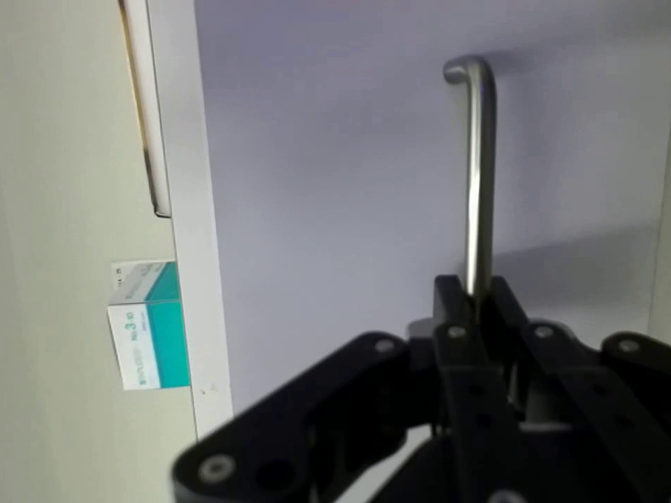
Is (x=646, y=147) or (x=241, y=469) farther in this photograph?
(x=646, y=147)

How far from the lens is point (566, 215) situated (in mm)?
177

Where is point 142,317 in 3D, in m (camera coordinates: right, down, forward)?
(-0.133, 0.046, 0.366)

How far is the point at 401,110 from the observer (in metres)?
0.168

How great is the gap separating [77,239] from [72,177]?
0.109 m

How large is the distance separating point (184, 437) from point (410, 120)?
3.343ft

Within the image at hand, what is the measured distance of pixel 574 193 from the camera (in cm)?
17.5

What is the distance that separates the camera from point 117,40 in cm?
83.6

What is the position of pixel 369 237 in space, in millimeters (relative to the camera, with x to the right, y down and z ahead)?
(12, -5, 178)

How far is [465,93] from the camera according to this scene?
0.165 metres

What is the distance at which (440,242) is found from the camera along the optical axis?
177 millimetres

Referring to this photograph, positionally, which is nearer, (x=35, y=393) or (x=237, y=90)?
(x=237, y=90)

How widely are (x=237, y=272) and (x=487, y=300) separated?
0.086 m

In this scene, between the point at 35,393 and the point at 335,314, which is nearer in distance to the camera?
the point at 335,314

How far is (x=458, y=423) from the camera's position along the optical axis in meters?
0.086

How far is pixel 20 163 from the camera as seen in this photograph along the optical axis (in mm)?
887

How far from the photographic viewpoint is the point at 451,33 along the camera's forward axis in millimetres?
161

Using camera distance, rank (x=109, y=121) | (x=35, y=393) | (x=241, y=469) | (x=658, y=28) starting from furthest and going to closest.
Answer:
(x=35, y=393), (x=109, y=121), (x=658, y=28), (x=241, y=469)

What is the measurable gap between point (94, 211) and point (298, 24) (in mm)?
850

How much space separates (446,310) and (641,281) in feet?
0.305

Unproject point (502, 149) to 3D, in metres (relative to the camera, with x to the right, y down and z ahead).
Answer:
(0.057, -0.035, 0.170)

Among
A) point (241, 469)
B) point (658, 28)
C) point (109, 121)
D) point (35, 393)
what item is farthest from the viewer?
point (35, 393)

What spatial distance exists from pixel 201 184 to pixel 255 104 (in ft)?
0.519
